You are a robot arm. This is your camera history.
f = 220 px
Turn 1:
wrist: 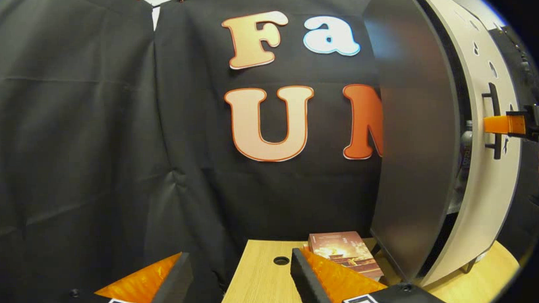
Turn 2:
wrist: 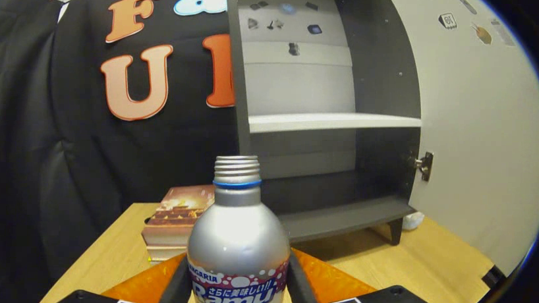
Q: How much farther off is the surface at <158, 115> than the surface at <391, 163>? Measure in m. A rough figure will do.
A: about 0.25 meters
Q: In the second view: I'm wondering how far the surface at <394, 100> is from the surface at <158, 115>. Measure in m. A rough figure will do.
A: about 0.78 meters
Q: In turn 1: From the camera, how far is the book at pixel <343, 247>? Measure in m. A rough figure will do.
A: about 0.56 meters
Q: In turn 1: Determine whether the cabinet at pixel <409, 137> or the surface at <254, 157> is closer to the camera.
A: the cabinet at pixel <409, 137>
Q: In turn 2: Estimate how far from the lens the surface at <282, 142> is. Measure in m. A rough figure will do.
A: about 0.57 meters
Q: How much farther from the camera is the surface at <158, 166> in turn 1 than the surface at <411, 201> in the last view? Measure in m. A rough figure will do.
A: 0.39 meters
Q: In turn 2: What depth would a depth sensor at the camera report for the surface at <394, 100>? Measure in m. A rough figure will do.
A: about 0.44 meters
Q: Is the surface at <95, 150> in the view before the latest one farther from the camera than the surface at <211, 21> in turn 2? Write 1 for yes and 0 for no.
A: 0
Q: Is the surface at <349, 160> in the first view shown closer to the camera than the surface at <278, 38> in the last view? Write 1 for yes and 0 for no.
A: 0
